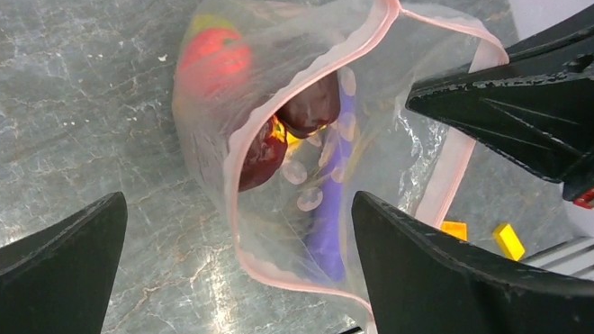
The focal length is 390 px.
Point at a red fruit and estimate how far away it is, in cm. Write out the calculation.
Position in the image: (265, 153)
Endpoints: (249, 188), (281, 123)
Size in pixels = sqrt((281 - 249)^2 + (188 - 123)^2) = 72 px
Physical size: about 5.7 cm
Distance from the camera = focal length * physical size / size in pixels = 390 * 5.7 / 72 = 30.9 cm
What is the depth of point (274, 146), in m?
0.30
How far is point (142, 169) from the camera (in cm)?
40.5
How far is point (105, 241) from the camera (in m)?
0.13
